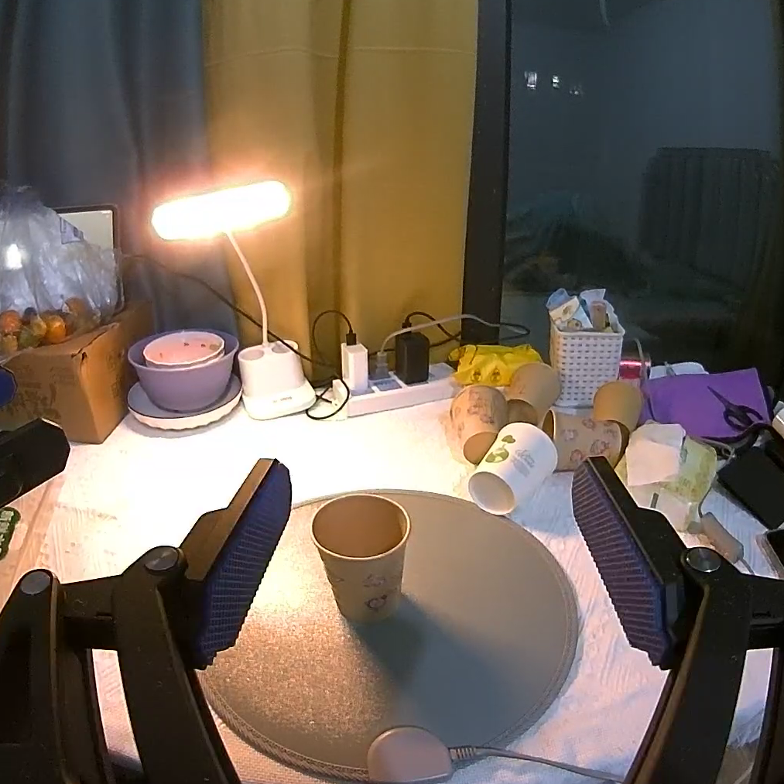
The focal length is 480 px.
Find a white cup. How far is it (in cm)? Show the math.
Location: (522, 456)
Edges: (480, 506), (543, 432)
Span in the image = sqrt((543 - 480)**2 + (506 - 432)**2) = 97 px
Physical span ~ 9.9 cm
Depth = focal length * physical span / span in the image = 480 * 9.9 / 97 = 49.0 cm
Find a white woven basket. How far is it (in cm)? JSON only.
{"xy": [586, 357], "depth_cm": 64.5}
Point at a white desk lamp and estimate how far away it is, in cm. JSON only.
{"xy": [276, 389], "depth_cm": 66.1}
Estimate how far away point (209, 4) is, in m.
0.462
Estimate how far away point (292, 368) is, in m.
0.671
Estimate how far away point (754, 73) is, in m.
0.816
